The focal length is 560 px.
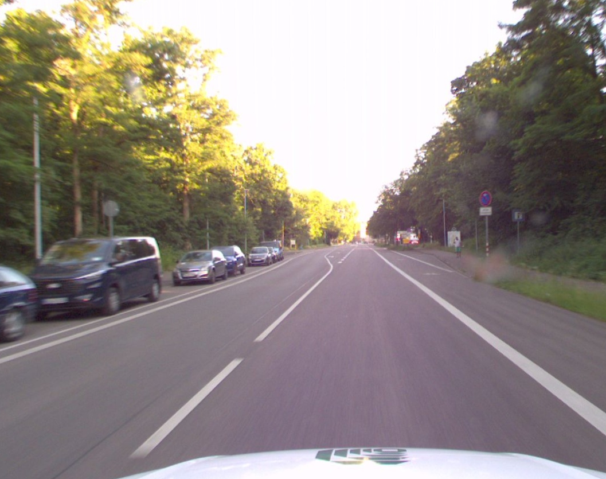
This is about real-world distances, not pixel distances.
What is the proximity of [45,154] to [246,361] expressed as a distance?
2474 centimetres

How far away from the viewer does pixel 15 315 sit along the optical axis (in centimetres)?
1076

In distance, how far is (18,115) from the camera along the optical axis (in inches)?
786

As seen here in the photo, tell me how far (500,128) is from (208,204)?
24.0 metres

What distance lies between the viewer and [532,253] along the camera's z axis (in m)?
26.9

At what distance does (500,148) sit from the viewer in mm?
31588

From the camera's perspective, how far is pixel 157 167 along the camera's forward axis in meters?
48.9

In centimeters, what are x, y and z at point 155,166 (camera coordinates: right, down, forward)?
(-1000, -496, 3949)

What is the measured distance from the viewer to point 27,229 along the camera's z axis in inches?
992

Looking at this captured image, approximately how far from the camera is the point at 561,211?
2866 centimetres

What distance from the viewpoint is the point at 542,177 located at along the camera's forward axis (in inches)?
1087

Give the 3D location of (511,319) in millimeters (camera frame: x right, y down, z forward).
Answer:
(4142, 1564, 10628)

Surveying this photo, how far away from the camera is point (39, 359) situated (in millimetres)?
8735

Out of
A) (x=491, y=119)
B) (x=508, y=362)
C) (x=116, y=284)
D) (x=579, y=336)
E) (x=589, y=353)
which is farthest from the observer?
(x=491, y=119)

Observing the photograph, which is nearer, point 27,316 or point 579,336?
point 579,336

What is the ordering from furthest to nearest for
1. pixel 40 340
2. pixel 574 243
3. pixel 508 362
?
pixel 574 243, pixel 40 340, pixel 508 362

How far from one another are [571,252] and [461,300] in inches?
445

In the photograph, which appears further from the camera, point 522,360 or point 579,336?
point 579,336

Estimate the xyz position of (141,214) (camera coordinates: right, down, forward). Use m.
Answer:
(-10.60, -1.61, 38.25)

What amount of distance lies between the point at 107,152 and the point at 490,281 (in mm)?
19077

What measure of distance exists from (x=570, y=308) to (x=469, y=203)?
25.6m

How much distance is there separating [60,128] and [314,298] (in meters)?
19.7

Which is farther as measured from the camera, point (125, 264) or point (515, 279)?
point (515, 279)
